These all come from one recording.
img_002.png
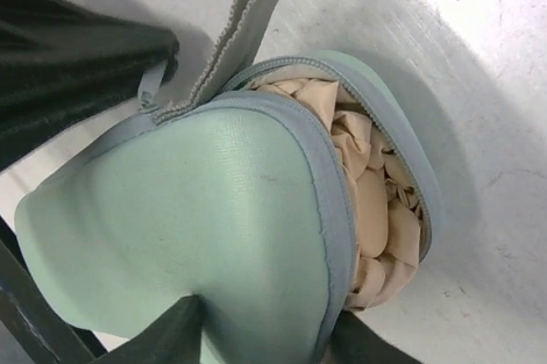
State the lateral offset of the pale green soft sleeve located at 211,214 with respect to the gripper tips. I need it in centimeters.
left 1.1
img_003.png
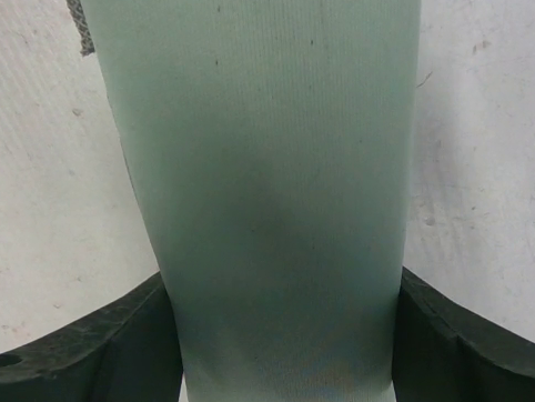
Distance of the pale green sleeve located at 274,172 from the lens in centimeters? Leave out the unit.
9.4
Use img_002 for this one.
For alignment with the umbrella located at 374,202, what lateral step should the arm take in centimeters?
right 2.9
